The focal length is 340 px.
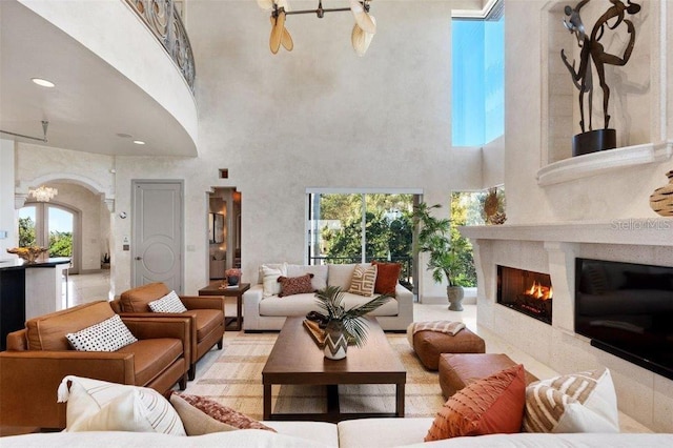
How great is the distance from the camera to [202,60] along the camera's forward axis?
248 inches

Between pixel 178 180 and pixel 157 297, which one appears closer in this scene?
pixel 157 297

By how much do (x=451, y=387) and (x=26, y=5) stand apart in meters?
3.81

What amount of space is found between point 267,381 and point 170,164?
210 inches

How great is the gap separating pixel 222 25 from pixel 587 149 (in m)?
6.30

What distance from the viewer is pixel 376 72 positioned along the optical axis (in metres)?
6.36

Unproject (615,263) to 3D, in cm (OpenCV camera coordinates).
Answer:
(221, 31, 265)

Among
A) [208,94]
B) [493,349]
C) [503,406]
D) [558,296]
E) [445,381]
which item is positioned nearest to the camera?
[503,406]

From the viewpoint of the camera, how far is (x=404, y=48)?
20.9ft

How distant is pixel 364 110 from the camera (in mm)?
6363

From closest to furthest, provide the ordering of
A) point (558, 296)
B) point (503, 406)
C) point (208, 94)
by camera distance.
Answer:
point (503, 406)
point (558, 296)
point (208, 94)

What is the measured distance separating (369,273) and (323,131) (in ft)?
9.76

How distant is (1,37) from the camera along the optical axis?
242 cm

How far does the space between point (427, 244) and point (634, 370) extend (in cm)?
378

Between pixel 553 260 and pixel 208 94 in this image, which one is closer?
pixel 553 260

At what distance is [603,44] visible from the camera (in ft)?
10.3

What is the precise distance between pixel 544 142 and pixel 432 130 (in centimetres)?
293

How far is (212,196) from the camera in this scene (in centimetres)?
885

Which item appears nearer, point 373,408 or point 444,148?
point 373,408

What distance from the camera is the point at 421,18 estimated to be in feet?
20.9

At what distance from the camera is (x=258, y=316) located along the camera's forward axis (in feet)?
14.8

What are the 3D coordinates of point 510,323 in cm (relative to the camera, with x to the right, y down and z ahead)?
(214, 122, 412)

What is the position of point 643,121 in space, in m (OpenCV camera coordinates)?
(2.47, -0.83, 2.70)
